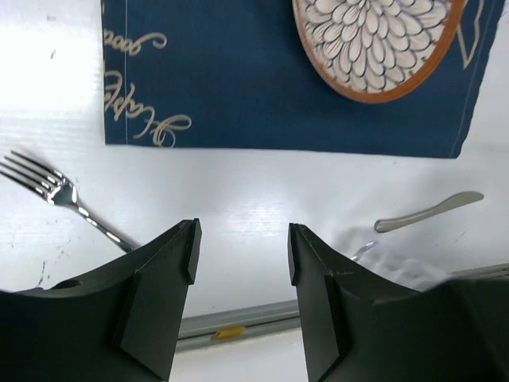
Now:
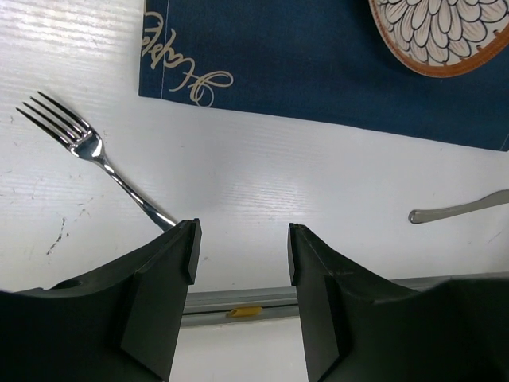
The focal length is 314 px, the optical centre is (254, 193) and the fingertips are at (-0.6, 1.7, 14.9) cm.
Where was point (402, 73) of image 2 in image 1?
[347, 100]
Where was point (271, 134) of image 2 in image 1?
[233, 165]
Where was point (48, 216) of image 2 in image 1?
[29, 261]
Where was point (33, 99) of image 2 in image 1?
[7, 159]
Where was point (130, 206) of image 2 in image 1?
[107, 245]
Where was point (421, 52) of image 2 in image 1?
[361, 81]
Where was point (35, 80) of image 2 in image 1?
[8, 140]
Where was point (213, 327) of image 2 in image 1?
[199, 351]
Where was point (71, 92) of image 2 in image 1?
[43, 147]
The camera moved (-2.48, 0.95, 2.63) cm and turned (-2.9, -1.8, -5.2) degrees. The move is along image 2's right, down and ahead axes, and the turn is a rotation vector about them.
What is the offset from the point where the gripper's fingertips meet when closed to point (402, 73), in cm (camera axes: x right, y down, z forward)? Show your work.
Same point in image 1: (347, 100)
Lens distortion: small
With the camera's turn undone = (347, 100) rotated by (2.9, 1.8, 5.2) degrees = (368, 91)
Disparity in x = 368 - 402 = -34 px
Pixels from centre = 368 - 254 = 114 px
Depth = (focal length * move right - pixels from centre * move ahead) / disparity = (314 * (-2.48) - 114 * 2.63) / (-34) = (-778.72 - 299.82) / (-34) = -1078.54 / (-34) = 31.7 cm
Right of the camera ≈ 15.2 cm
Down from the camera ≈ -12.3 cm
Offset = (right, down, depth) - fingertips = (15.2, -12.3, 31.7) - (-0.6, 1.7, 14.9) = (15.8, -14.0, 16.8) cm
Is that point where the fingertips would close? no
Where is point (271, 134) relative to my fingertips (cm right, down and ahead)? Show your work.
Same point in image 1: (233, 165)
Lens distortion: small
With the camera's turn undone = (233, 165) rotated by (2.9, 1.8, 5.2) degrees = (246, 148)
Disparity in x = 246 - 271 = -25 px
Pixels from centre = 246 - 254 = -8 px
Depth = (focal length * move right - pixels from centre * move ahead) / disparity = (314 * (-2.48) - (-8) * 2.63) / (-25) = (-778.72 - (-21.04)) / (-25) = -757.68 / (-25) = 30.3 cm
Right of the camera = (x - centre x) * depth / focal length = (271 - 254) * 30.3 / 314 = 1.6 cm
Down from the camera = (y - centre y) * depth / focal length = (134 - 193) * 30.3 / 314 = -5.7 cm
Offset = (right, down, depth) - fingertips = (1.6, -5.7, 30.3) - (-0.6, 1.7, 14.9) = (2.2, -7.4, 15.4) cm
Is that point where the fingertips would close? no
